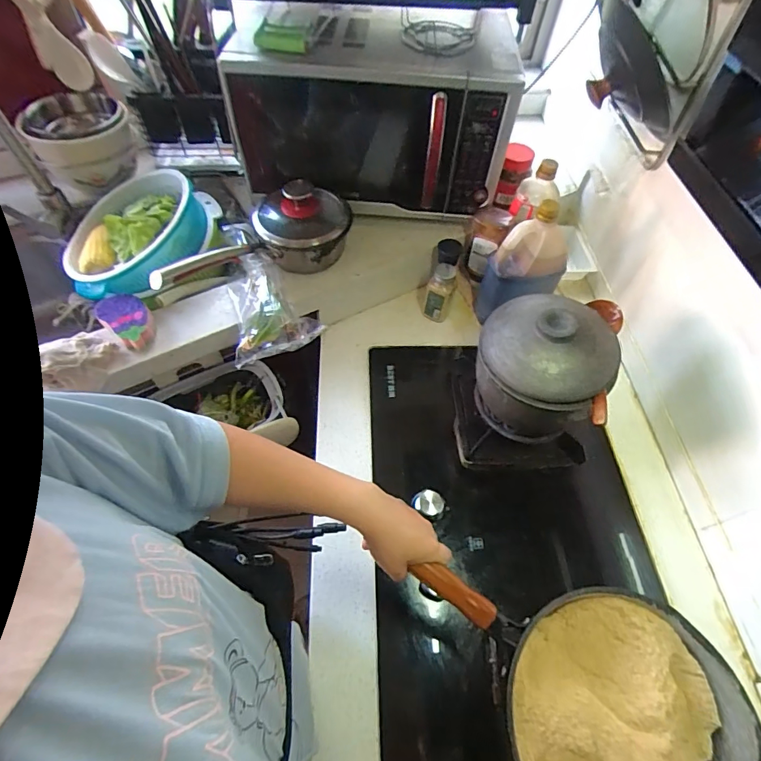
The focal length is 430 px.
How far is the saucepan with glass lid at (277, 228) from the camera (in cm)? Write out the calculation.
Opposite edges: (153, 291), (311, 185)
Actual size ≈ 33.7 cm
Size in the image = √((311 - 153)² + (291 - 185)²) = 190 px
Distance from the camera = focal length × actual size / size in the image = 430 × 33.7 / 190 = 76.3 cm
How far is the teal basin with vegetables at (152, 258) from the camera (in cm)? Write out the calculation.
Opposite edges: (72, 283), (194, 193)
Actual size ≈ 28.9 cm
Size in the image = √((194 - 72)² + (283 - 193)²) = 152 px
Distance from the camera = focal length × actual size / size in the image = 430 × 28.9 / 152 = 81.8 cm
